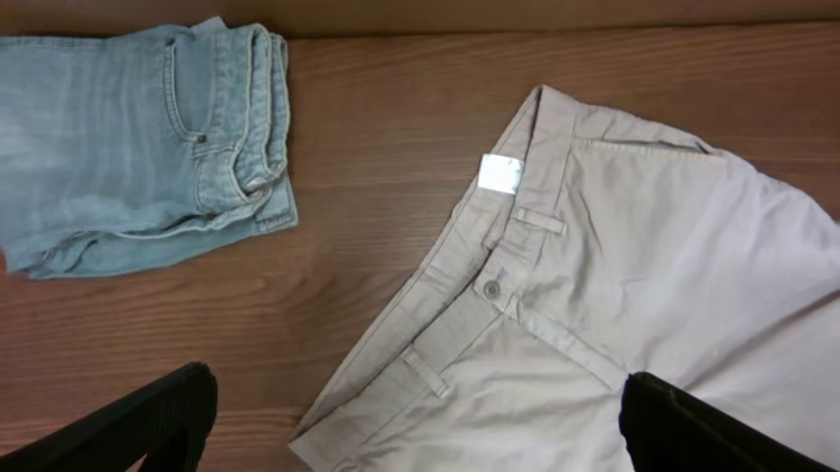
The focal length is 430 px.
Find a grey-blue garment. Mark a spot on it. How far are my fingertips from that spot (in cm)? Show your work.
Where the fingertips would meet: pixel (418, 388), depth ≈ 9.5 cm
Grey-blue garment: pixel (145, 113), depth ≈ 39.9 cm
Forward = object depth - fingertip depth = 39.9 - 9.5 = 30.4 cm
Right of the fingertips ≈ -26.1 cm
Down from the fingertips ≈ -15.1 cm
Total distance = √(forward² + right² + down²) = √(30.4² + (-26.1)² + (-15.1)²) = 42.8 cm
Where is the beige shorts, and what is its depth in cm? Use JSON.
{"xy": [651, 262], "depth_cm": 43.6}
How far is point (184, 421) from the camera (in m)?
0.08
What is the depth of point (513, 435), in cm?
40.6
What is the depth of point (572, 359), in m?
0.42
